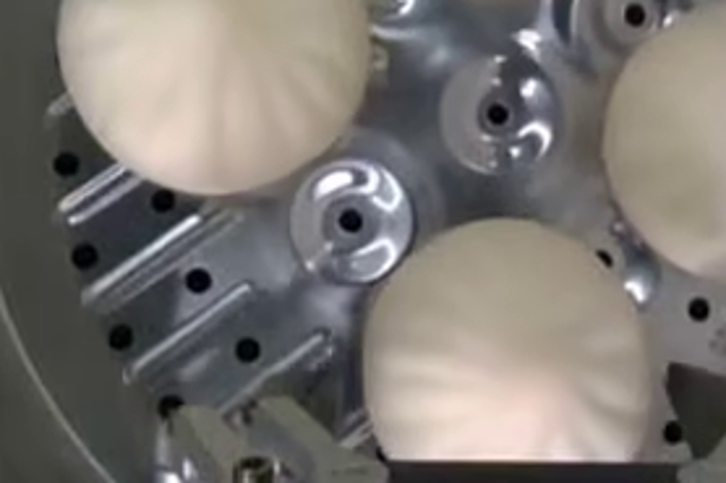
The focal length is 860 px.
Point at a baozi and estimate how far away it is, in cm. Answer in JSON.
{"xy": [505, 343], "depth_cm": 19.2}
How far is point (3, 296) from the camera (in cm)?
21.4
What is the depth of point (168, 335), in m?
0.229
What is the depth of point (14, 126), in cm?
22.1
